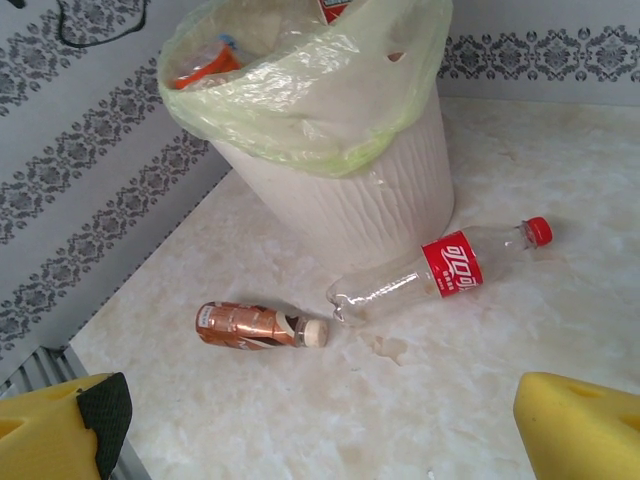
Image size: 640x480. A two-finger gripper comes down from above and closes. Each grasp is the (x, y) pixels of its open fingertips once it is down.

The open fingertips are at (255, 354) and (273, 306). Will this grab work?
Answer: Yes

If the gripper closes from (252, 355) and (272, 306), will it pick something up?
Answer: Yes

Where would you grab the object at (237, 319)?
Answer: [[255, 356], [270, 304]]

